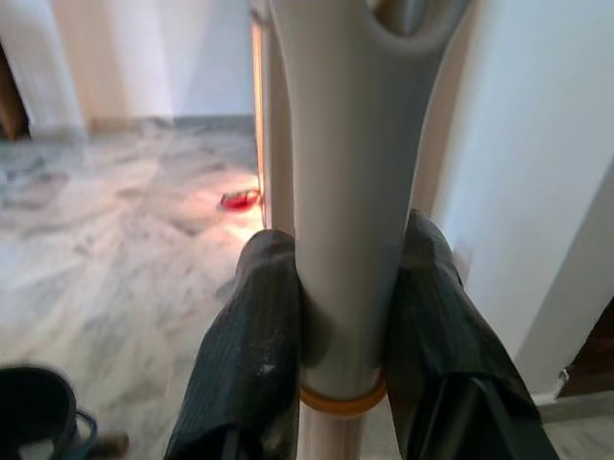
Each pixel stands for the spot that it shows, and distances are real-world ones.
the spot at pixel 42,322–the spot at pixel 294,266 distance	127.0 cm
direct distance the spot at pixel 117,357–the spot at pixel 323,352	107.2 cm
camera range to the spot at pixel 557,404	83.3 cm
depth reading for the spot at pixel 117,357	98.2 cm
the spot at pixel 160,443 depth value	81.9 cm
